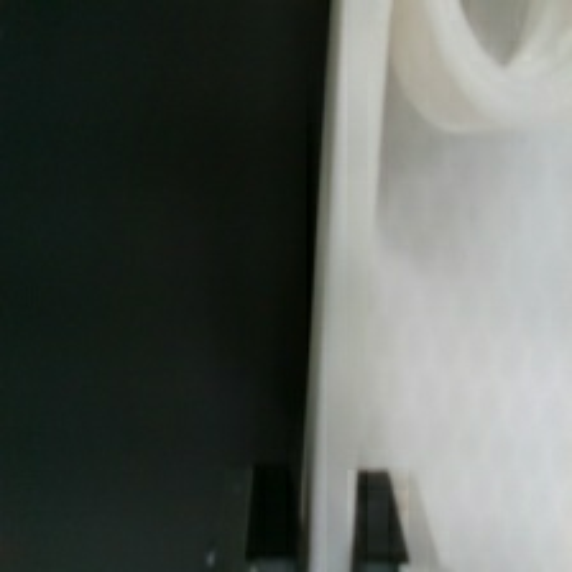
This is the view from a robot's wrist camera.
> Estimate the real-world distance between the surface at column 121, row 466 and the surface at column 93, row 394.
1.5 cm
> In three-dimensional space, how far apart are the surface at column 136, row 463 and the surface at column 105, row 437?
1.0 cm
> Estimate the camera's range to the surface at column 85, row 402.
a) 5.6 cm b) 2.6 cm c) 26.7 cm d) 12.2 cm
d
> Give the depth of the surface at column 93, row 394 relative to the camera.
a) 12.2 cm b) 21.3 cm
a
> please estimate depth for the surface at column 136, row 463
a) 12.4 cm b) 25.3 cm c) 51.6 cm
a
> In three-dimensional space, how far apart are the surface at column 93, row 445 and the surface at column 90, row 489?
0.8 cm
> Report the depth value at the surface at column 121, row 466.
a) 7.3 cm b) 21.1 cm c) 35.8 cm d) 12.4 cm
d
